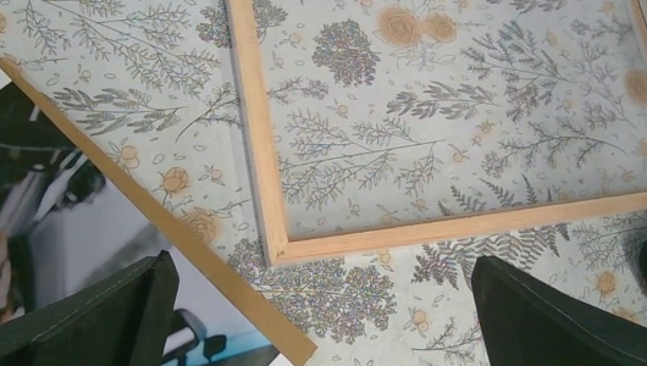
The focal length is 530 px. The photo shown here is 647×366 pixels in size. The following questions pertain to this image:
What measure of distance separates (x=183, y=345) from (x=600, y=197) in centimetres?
38.2

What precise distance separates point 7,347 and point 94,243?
0.295m

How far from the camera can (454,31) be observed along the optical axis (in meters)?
0.484

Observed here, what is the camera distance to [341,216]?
0.409 metres

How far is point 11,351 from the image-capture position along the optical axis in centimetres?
7.7

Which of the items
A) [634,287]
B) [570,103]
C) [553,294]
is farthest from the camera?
[570,103]

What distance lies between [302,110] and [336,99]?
0.031 meters

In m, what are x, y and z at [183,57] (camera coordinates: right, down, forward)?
(-0.108, -0.097, 0.411)

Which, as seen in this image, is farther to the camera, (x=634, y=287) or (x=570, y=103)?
(x=570, y=103)

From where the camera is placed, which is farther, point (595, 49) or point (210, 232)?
point (595, 49)

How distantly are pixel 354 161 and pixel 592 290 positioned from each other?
0.782 ft

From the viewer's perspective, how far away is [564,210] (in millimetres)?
436

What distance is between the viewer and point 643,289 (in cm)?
46.3

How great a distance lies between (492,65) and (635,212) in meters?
0.192

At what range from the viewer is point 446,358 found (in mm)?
400

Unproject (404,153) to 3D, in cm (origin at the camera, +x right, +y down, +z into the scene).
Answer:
(6.8, -2.5, 43.8)

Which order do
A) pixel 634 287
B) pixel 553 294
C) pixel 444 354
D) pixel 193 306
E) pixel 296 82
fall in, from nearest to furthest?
pixel 553 294, pixel 193 306, pixel 444 354, pixel 296 82, pixel 634 287

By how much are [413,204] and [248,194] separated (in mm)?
133

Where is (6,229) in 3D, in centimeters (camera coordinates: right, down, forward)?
(-20.7, 3.1, 34.3)

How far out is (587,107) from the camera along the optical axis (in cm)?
50.0

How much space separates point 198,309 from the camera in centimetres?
36.0

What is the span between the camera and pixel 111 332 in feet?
0.348

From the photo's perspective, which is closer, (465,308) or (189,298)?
(189,298)
